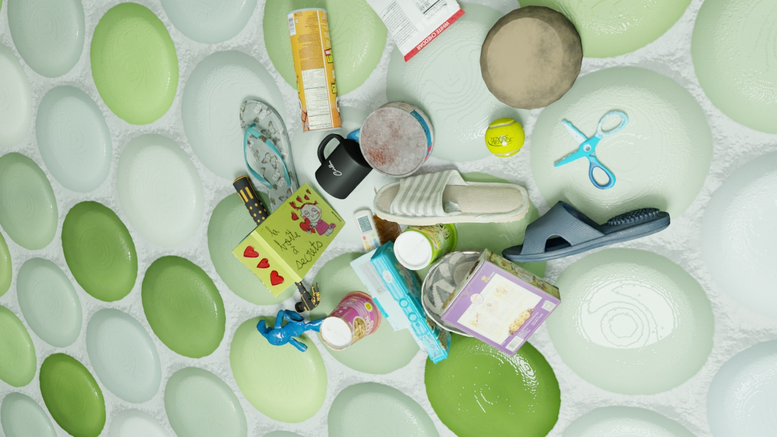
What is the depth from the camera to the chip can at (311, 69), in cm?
103.5
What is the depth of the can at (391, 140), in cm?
100.1
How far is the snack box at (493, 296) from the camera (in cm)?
93.1
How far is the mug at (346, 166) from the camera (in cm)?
105.6
